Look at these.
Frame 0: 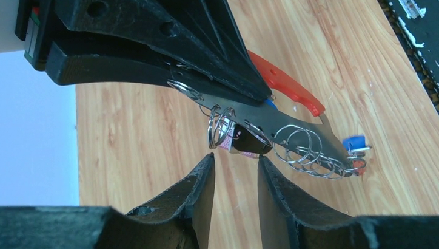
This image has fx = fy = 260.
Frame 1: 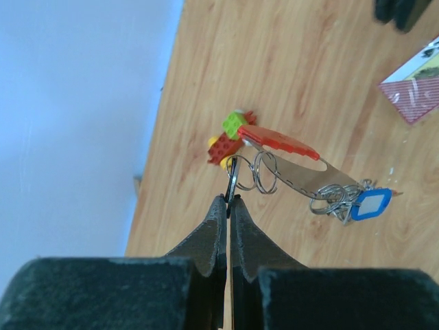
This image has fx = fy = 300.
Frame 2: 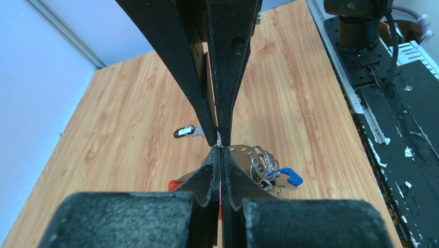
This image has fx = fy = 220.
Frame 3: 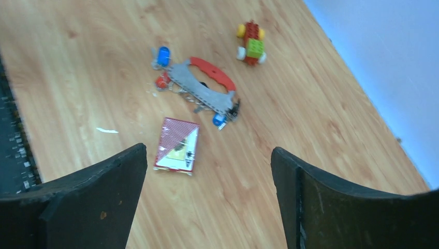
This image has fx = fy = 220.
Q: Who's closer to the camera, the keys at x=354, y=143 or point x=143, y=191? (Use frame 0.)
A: The keys at x=354, y=143.
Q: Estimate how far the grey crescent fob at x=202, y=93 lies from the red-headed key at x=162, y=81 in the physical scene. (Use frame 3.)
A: 8.0 centimeters.
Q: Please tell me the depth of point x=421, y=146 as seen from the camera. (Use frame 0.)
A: 24.9 centimeters.
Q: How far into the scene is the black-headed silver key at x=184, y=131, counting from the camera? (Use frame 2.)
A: 45.1 centimeters.
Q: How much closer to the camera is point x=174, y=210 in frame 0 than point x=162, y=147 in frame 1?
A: 58.5 centimeters.
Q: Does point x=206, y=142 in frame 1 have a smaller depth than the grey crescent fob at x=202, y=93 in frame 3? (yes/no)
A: No.
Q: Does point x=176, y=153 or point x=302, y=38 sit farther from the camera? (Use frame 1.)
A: Point x=176, y=153.
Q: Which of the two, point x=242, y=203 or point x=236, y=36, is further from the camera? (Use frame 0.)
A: Point x=242, y=203.
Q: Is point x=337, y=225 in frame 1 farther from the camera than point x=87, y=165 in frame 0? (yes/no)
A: No.
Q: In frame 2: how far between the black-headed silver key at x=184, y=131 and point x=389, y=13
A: 39.1 centimeters.
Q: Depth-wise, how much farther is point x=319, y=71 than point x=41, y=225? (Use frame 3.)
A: 49.5 centimeters.
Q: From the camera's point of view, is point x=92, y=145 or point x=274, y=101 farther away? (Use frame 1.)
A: Point x=92, y=145.
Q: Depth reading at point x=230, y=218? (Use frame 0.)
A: 37.4 centimeters.
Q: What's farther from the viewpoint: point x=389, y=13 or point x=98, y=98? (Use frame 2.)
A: Point x=98, y=98.
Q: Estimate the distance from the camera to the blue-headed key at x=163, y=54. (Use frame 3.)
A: 45.1 centimeters.
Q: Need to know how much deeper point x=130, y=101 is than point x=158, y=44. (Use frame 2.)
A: 48.8 centimeters.
